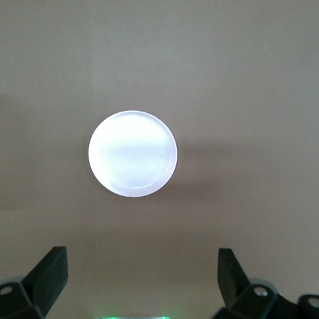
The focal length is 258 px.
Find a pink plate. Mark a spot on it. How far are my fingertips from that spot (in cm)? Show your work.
Where the fingertips would meet: pixel (145, 254), depth: about 16.4 cm
Pink plate: pixel (133, 153), depth: about 55.5 cm
Ahead = object depth - fingertip depth = 55.5 - 16.4 = 39.1 cm
Right of the fingertips: about -5.2 cm
Down from the fingertips: about -7.6 cm
Straight-line distance = sqrt(ahead^2 + right^2 + down^2) = sqrt(39.1^2 + (-5.2)^2 + (-7.6)^2) = 40.2 cm
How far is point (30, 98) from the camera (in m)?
0.526
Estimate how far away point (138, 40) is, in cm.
50.6
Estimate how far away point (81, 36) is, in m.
0.501
